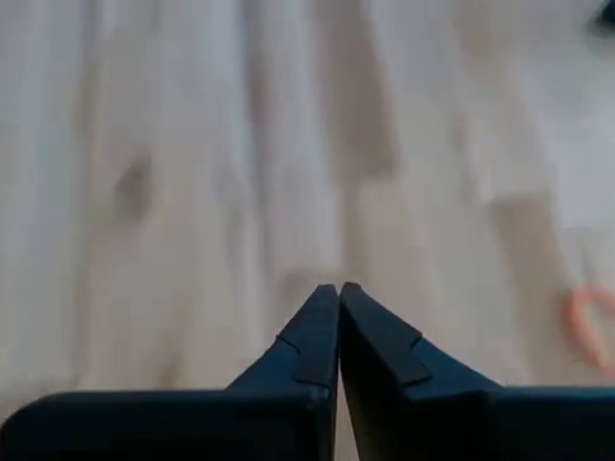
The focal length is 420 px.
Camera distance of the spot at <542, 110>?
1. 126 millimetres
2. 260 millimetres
2
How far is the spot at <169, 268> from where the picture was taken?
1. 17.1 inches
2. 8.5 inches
2
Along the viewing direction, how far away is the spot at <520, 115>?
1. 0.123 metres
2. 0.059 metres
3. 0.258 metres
3
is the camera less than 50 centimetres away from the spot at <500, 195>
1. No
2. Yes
2
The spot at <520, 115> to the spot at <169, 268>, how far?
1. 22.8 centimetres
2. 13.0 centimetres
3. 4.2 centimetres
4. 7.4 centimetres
1
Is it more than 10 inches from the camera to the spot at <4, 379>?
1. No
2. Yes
1
